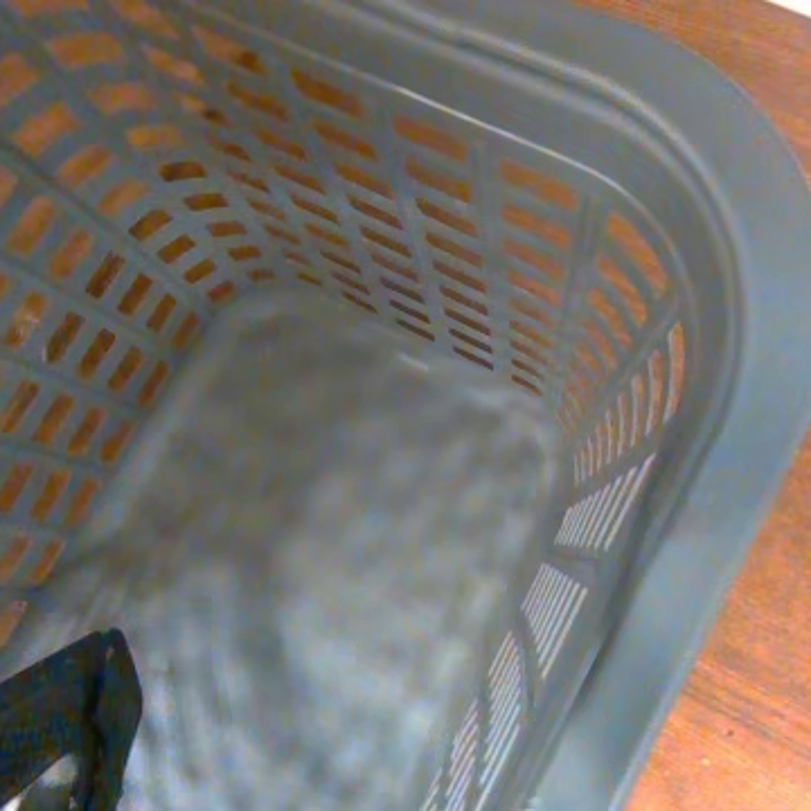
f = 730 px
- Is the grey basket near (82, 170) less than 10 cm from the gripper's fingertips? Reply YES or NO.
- NO
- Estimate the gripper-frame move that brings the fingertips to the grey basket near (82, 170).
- 17.8 cm left, 2.7 cm up, 24.9 cm forward
